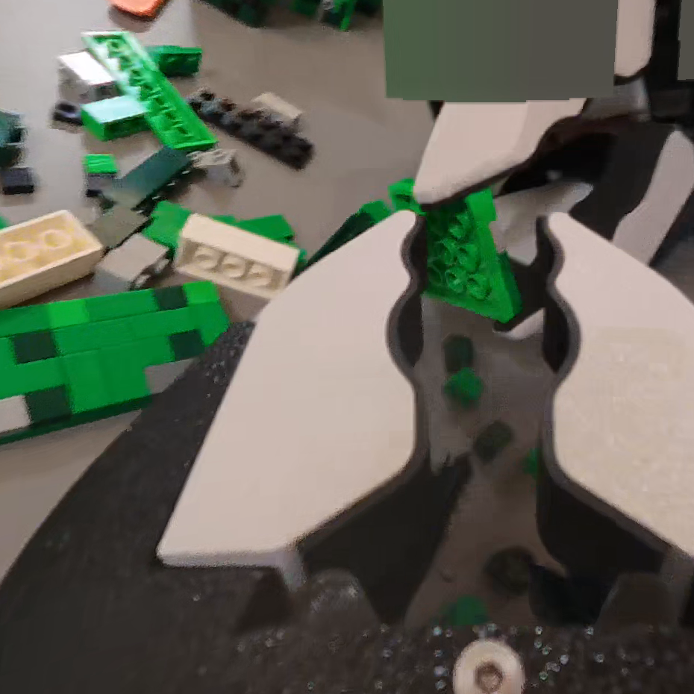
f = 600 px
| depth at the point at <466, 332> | 8.5 inches. |
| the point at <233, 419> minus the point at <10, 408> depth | -2.8 inches. |
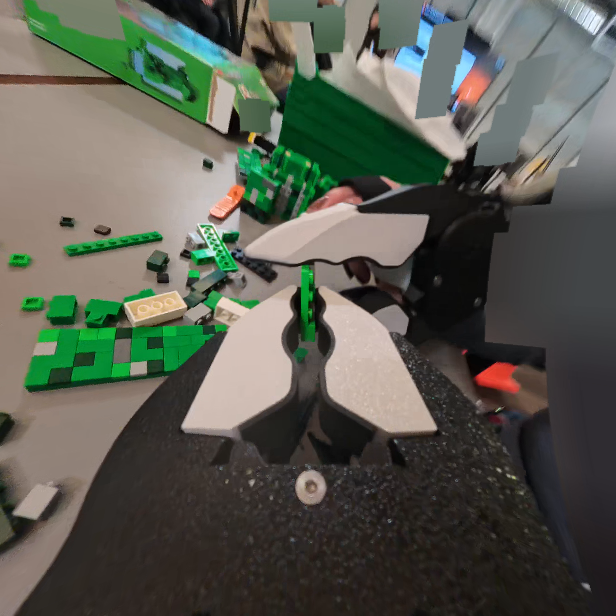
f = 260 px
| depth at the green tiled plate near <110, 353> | 5.6 inches. |
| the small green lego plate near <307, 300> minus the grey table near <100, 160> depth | -5.5 inches. |
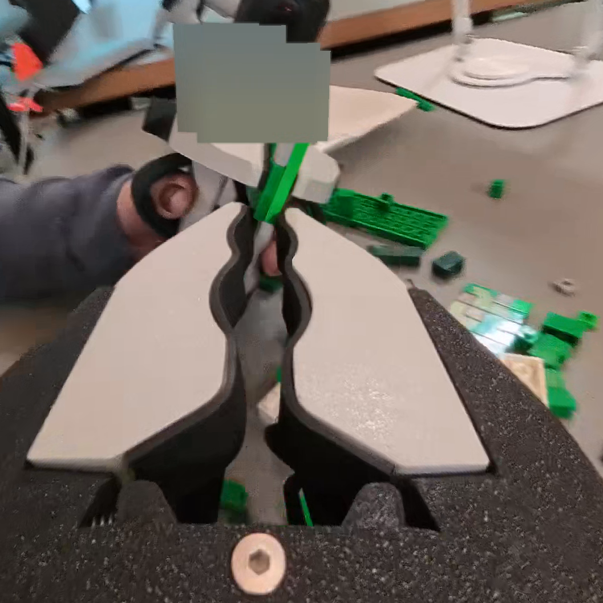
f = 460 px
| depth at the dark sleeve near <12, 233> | 10.4 inches. |
